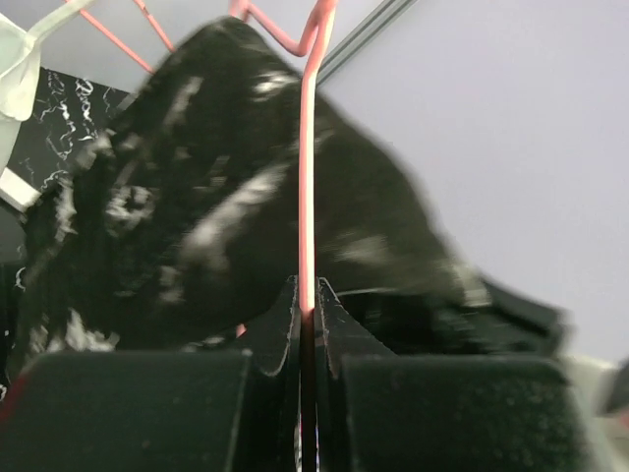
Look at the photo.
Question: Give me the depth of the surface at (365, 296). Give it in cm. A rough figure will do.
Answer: 16 cm

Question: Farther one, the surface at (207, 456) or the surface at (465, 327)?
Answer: the surface at (465, 327)

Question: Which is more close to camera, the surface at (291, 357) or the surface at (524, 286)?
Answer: the surface at (291, 357)

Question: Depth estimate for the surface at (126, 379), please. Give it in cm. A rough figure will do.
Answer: 3 cm

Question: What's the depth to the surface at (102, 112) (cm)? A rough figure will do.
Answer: 68 cm

